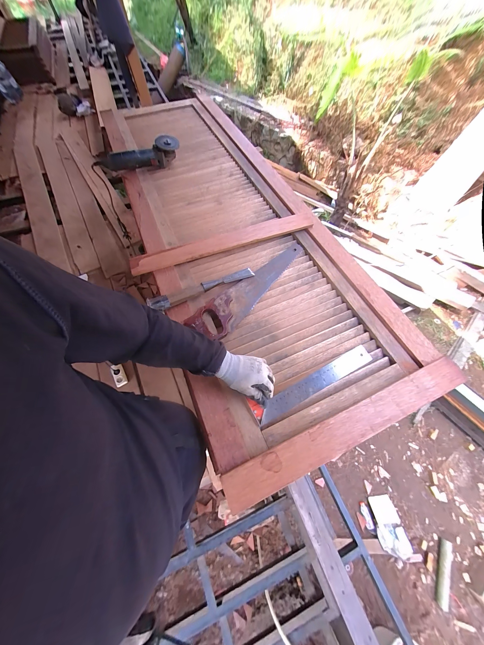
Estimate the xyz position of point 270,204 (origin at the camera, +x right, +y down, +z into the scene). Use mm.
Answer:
(111, -452, 794)

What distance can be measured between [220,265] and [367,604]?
7.131 feet

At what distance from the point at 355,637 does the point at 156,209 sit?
187.2 centimetres

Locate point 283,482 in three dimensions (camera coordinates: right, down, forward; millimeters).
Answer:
(80, 305, 394)

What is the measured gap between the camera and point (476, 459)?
61.05 inches

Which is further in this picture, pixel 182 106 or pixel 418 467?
pixel 418 467

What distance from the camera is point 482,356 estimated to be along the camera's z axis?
185.6 cm

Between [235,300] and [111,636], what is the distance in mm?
552

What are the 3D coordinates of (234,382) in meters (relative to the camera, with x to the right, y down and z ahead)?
(-0.015, 0.127, 0.435)

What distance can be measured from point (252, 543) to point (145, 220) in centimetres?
204.0

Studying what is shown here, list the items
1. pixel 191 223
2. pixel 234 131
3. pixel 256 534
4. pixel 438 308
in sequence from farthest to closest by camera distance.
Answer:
pixel 438 308
pixel 256 534
pixel 234 131
pixel 191 223

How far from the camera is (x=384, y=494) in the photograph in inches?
58.78

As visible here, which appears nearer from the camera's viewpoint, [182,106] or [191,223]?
[191,223]

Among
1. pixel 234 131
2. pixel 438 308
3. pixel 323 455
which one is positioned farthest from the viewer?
pixel 438 308

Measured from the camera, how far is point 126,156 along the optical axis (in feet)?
2.749

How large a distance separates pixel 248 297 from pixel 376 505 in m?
1.865

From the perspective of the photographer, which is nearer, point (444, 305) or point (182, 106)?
point (182, 106)

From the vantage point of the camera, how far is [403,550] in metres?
1.305

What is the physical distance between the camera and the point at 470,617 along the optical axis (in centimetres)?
120.6

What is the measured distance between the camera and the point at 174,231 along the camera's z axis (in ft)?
2.450

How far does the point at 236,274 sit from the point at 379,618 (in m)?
2.125

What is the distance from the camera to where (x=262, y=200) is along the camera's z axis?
2.631 ft

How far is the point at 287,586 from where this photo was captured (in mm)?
1325
